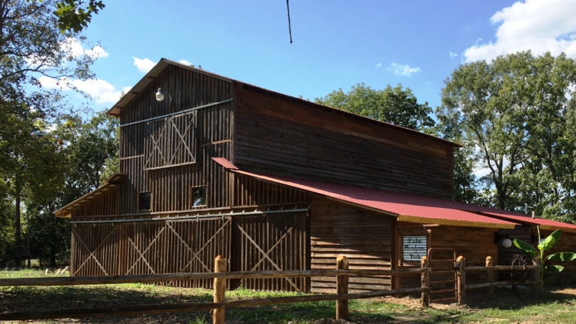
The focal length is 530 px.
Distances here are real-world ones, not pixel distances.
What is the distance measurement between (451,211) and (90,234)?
16043 mm

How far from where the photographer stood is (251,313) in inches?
436

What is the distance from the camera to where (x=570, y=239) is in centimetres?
2099

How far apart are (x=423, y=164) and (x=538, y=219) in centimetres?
570

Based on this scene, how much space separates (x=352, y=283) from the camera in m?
15.4

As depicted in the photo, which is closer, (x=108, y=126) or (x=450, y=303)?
(x=450, y=303)

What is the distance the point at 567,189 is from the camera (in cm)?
3282

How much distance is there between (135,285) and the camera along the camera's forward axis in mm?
20380

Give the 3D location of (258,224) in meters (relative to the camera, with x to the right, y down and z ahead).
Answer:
(-0.97, 2.12, 17.71)

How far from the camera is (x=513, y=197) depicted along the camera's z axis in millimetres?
39587

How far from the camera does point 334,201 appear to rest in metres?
15.8

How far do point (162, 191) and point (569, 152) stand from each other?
91.9 feet

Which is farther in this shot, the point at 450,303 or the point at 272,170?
the point at 272,170

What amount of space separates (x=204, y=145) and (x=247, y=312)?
963cm

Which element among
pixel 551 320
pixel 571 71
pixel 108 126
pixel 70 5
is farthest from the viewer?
pixel 108 126

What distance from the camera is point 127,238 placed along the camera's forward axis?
22517 mm

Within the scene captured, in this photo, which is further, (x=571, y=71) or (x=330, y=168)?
(x=571, y=71)

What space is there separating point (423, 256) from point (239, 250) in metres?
7.15

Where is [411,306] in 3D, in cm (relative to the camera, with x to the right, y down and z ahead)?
(296, 346, 1253)

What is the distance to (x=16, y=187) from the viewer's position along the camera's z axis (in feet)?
51.6

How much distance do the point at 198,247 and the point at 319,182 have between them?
513cm

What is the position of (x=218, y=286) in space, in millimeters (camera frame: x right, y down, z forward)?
(-1103, 1973, 8371)

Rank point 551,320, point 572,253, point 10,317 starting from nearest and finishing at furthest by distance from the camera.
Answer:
point 10,317 < point 551,320 < point 572,253
